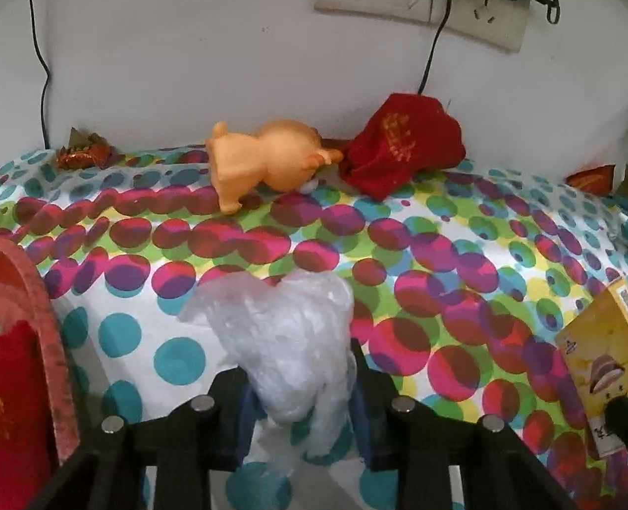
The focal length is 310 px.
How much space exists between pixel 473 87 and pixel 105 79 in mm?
312

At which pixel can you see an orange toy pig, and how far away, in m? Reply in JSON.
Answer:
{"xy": [268, 161], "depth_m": 0.167}

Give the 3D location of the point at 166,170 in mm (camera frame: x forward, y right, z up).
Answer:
(215, -116, 68)

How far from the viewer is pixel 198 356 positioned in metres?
0.121

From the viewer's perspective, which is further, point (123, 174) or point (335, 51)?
point (123, 174)

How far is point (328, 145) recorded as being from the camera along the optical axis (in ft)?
0.785

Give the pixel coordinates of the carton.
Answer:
(614, 359)

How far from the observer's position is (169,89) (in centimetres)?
20.4

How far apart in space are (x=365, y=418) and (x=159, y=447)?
5.7 cm

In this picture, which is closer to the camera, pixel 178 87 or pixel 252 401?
pixel 252 401

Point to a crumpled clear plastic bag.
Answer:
[278, 334]

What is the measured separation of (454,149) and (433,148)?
29mm

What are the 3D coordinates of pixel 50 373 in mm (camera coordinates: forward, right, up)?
(72, -94, -41)

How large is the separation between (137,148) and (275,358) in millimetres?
253

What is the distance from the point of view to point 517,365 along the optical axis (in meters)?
0.122

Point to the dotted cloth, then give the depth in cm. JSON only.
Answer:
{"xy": [431, 270], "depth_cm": 16.0}

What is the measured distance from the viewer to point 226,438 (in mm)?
66

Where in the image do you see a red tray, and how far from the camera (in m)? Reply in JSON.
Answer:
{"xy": [45, 319], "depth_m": 0.085}

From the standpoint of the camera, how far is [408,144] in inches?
6.91

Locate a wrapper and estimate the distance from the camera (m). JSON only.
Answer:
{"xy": [84, 153], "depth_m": 0.217}

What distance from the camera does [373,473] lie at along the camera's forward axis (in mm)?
93

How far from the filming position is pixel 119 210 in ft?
0.595

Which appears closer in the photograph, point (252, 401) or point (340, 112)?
point (252, 401)
